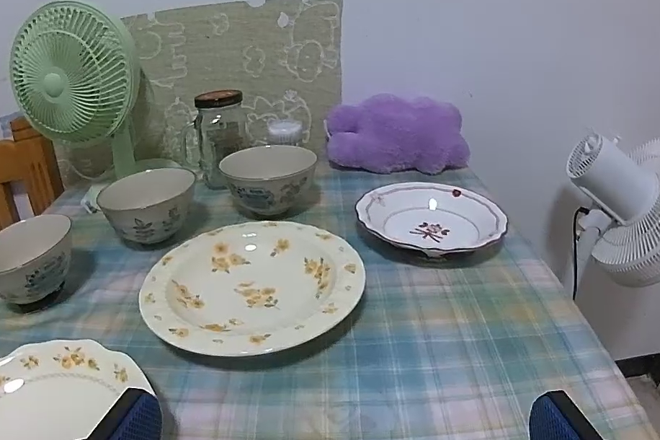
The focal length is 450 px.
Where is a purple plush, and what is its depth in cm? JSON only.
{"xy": [385, 131], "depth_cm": 66.5}
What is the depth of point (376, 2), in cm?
62.9
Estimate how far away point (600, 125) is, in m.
0.754
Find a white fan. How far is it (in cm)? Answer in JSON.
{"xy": [654, 193], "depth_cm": 61.0}
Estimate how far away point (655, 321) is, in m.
1.079
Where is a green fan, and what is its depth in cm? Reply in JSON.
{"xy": [73, 70], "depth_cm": 44.5}
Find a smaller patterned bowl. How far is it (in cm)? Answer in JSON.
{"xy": [269, 180], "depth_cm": 49.8}
